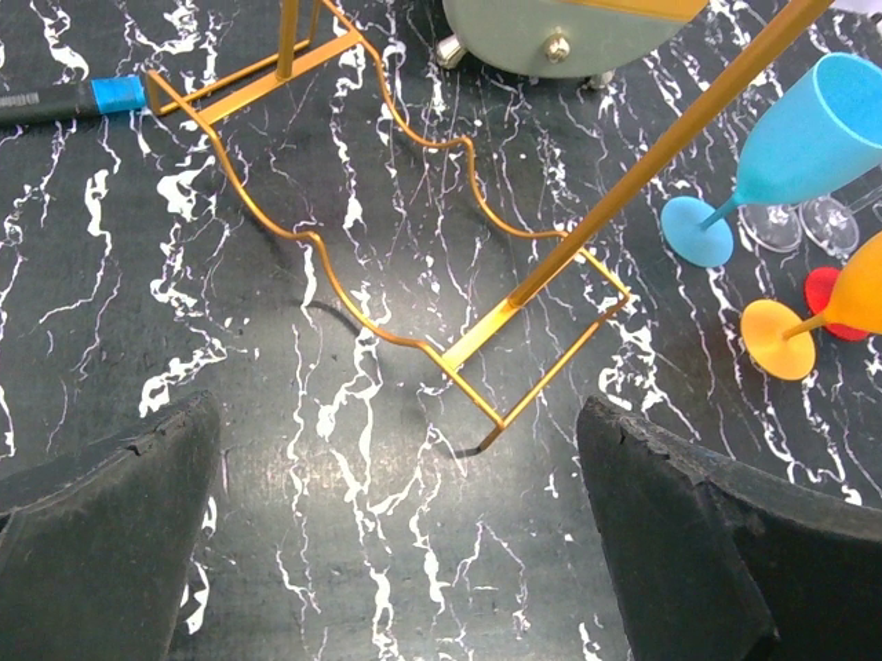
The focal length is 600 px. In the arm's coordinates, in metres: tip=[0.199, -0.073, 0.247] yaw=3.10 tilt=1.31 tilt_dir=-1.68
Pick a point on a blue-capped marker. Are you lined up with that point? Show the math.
Blue-capped marker: at (87, 99)
Where the gripper would land if lowered straight down: (299, 521)
Gap right in the image ≈ -0.173 m
Gap up in the image ≈ 0.277 m
Image right, in the arm's axes = (cos(yaw), sin(yaw)) = (cos(3.10), sin(3.10)) = (-0.999, 0.042)
Image up, in the arm's axes = (-sin(yaw), cos(yaw)) = (-0.042, -0.999)
Move = gap right * image right + gap up * image up = -0.173 * (-0.999, 0.042) + 0.277 * (-0.042, -0.999) = (0.161, -0.284) m
Target = tip + move = (0.199, -0.073) + (0.161, -0.284) = (0.360, -0.357) m
Length of the move = sqrt(0.161^2 + (-0.284)^2) = 0.326 m
Lined up (within 0.02 m)? 0.326 >= 0.02, so no
